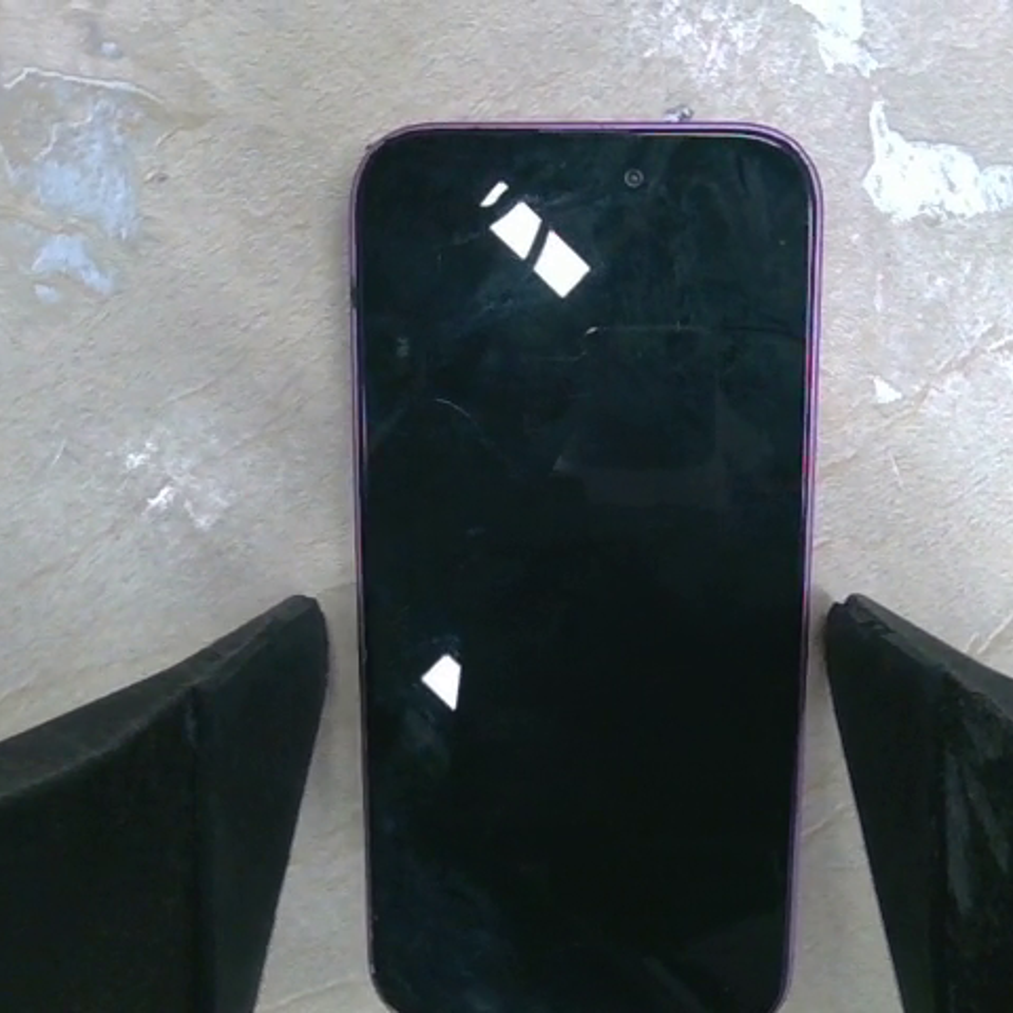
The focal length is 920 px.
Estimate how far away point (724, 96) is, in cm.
14.4
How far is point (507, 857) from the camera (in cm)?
15.2
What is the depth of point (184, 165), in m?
0.15
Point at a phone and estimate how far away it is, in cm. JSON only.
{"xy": [585, 258], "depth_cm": 13.8}
